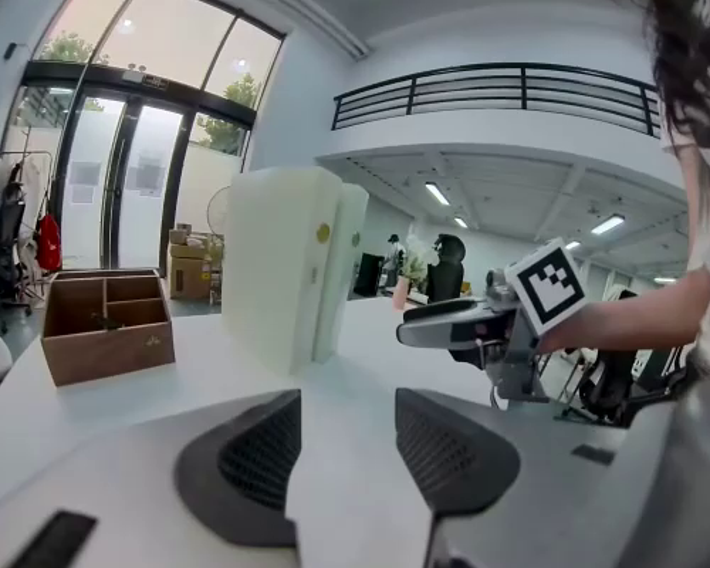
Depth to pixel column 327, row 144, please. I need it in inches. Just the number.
129.0
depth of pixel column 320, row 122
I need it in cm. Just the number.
322.2
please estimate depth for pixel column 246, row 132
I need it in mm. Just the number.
2649
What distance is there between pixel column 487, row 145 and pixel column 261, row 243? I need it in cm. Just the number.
266.1
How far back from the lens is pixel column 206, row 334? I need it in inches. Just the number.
14.4
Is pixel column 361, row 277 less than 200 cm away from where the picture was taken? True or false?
False.
